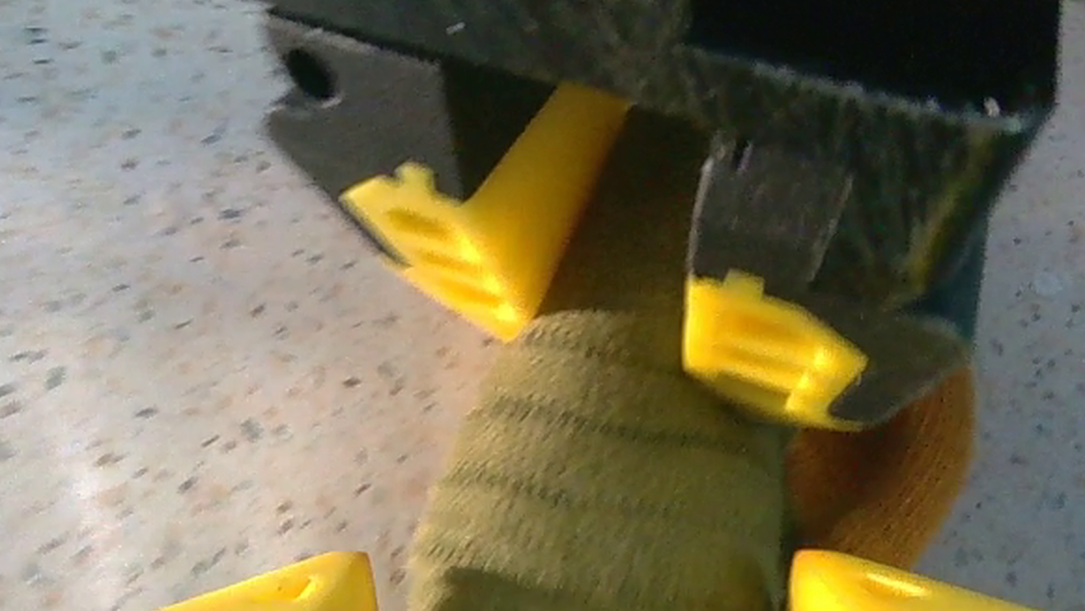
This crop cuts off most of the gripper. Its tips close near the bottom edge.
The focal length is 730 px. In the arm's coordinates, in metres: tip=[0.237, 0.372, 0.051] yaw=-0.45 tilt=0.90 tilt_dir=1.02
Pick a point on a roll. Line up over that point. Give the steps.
Roll: pixel (600, 499)
Spot straight below the gripper: (583, 591)
Gap right in the image ≈ 0.001 m
Gap up in the image ≈ 0.011 m
Image right, in the arm's axes = (cos(yaw), sin(yaw)) = (cos(-0.45), sin(-0.45)) = (0.900, -0.435)
Image up, in the arm's axes = (-sin(yaw), cos(yaw)) = (0.435, 0.900)
Move = gap right * image right + gap up * image up = 0.001 * (0.900, -0.435) + 0.011 * (0.435, 0.900) = (0.006, 0.009) m
Target = tip + move = (0.237, 0.372) + (0.006, 0.009) = (0.243, 0.381) m
Distance to move = sqrt(0.006^2 + 0.009^2) = 0.011 m
Lined up to begin with (within 0.02 m)? 0.011 < 0.02, so yes
